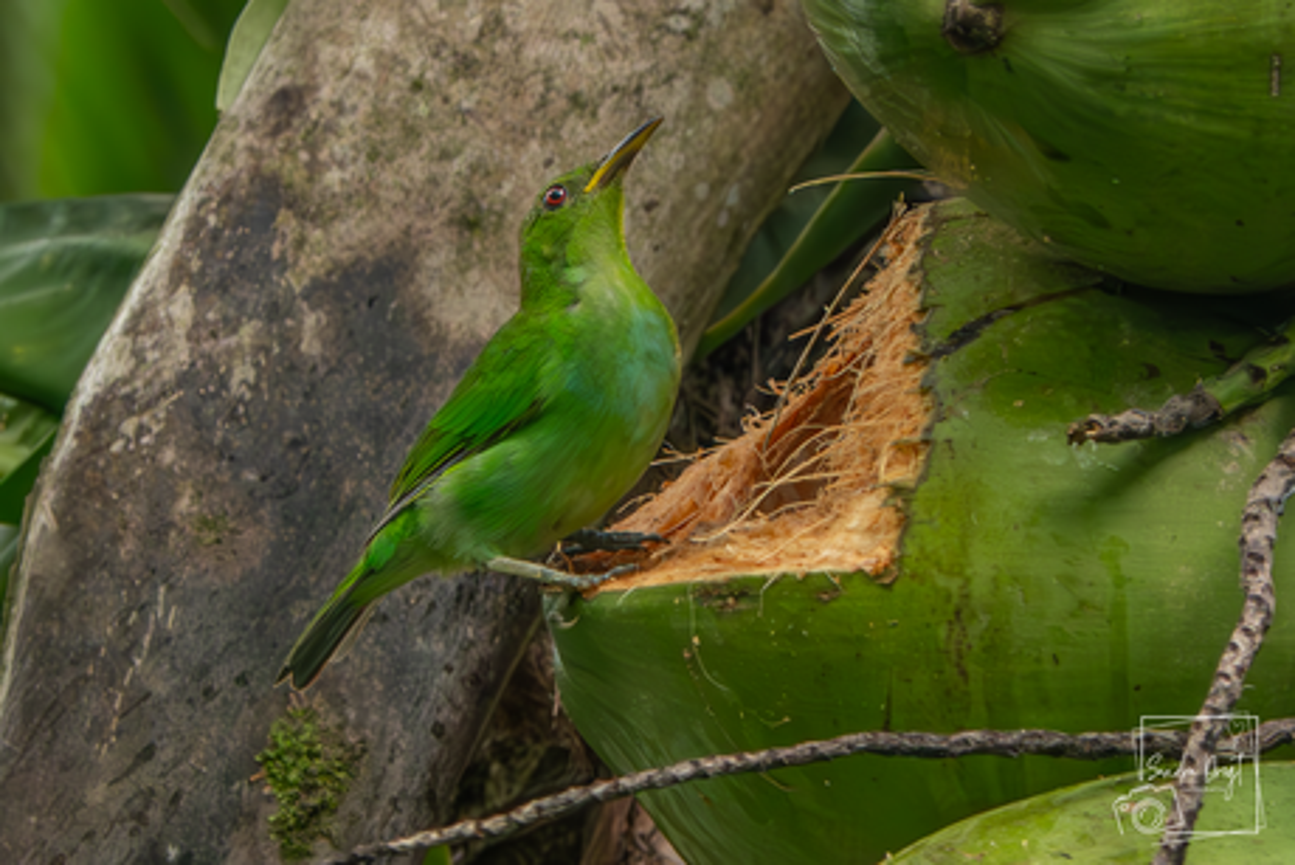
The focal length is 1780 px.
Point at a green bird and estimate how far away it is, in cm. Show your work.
Position in the image: (527, 418)
Edges: (308, 683), (657, 119)
Size in pixels = sqrt((657 - 308)^2 + (683 - 119)^2) = 663 px
Actual size ≈ 12.8 cm
Depth = focal length * actual size / size in pixels = 1780 * 12.8 / 663 = 34.4 cm
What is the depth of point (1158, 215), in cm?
26.3
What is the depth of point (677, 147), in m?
0.389
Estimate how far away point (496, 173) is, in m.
0.380
